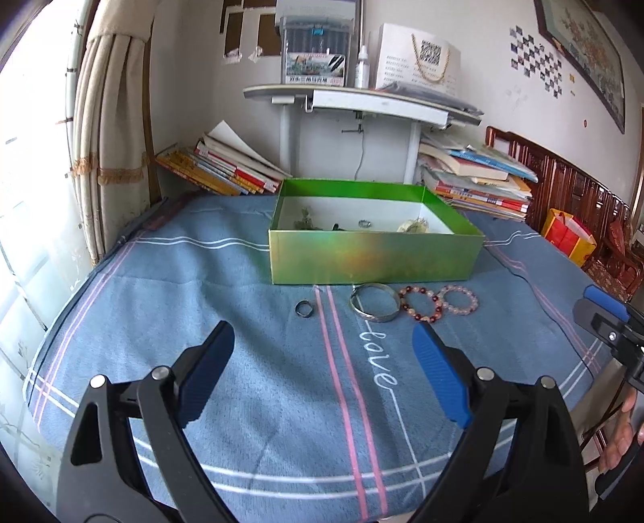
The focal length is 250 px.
how far away is the green box at pixel (x=374, y=258) from the camera in this shot
Answer: 281 millimeters, roughly.
Estimate depth: the blue striped cloth at pixel (x=242, y=362).
Answer: Around 199 millimeters.
is point (x=114, y=225) more distant from the lens than point (x=227, y=343)
Answer: yep
Distance of the white shelf at pixel (x=354, y=101) from the lens?
Answer: Looks like 341 millimeters.
Estimate the real-world distance between point (x=227, y=343) and point (x=377, y=101).
Answer: It comes to 403 millimeters.
Looking at this photo, what's the depth of point (x=194, y=160)?
Answer: About 477 millimeters.
